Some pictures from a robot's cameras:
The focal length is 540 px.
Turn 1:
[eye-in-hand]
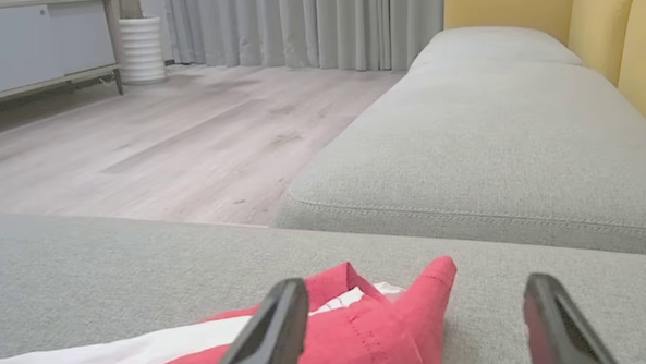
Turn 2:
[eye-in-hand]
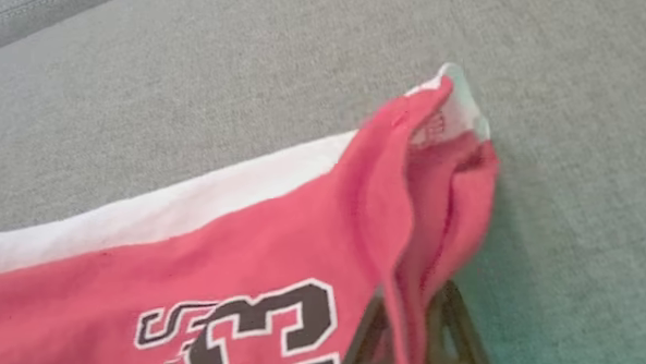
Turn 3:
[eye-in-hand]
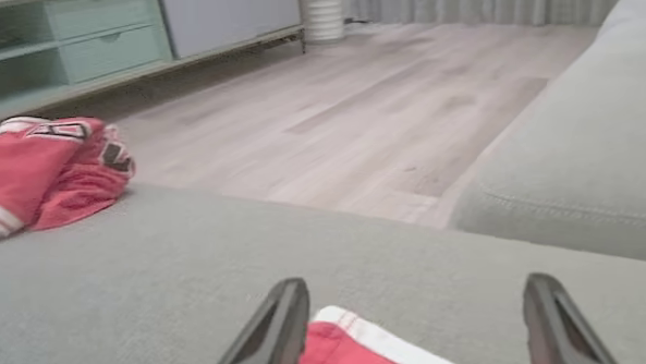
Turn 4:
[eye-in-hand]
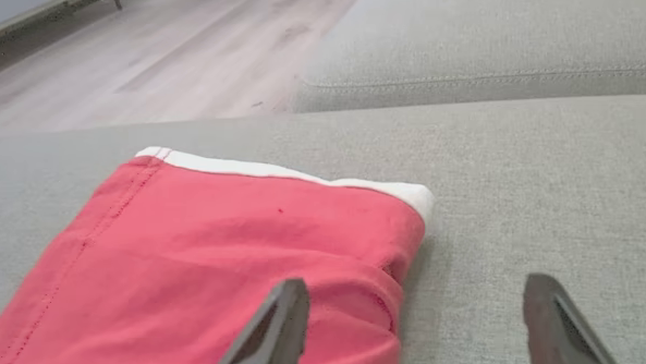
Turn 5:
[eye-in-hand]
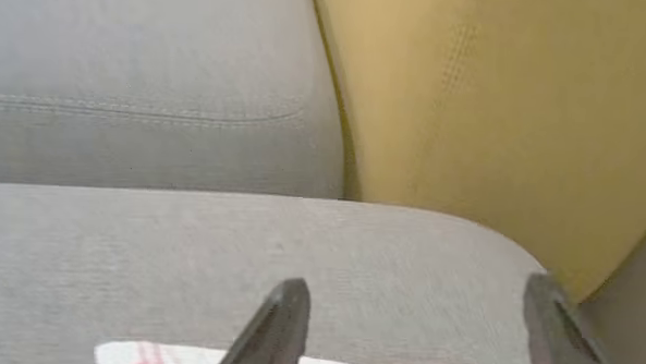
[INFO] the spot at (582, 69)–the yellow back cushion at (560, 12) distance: 4.6 cm
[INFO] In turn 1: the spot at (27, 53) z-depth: 258.0 cm
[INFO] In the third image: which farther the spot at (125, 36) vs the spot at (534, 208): the spot at (125, 36)
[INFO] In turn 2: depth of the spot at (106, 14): 33.4 cm
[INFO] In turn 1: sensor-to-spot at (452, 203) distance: 60.1 cm
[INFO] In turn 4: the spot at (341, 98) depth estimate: 62.2 cm
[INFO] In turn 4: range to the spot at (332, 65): 65.5 cm
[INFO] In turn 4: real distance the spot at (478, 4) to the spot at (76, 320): 60.4 cm
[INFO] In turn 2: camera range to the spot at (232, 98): 22.6 cm
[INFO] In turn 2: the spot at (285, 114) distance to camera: 21.0 cm
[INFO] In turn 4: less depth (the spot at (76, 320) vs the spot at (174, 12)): the spot at (76, 320)
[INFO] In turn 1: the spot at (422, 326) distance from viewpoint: 24.5 cm
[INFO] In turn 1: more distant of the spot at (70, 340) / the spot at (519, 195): the spot at (519, 195)
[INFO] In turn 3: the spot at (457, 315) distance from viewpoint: 29.3 cm
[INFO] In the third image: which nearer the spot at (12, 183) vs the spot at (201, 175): the spot at (12, 183)
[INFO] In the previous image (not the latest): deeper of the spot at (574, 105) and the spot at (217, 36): the spot at (217, 36)
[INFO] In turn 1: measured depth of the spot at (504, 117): 83.2 cm
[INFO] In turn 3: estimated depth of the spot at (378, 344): 21.7 cm
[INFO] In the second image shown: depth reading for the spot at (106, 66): 28.1 cm
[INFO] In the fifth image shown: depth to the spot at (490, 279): 31.1 cm
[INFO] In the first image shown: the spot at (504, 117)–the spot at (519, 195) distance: 27.7 cm
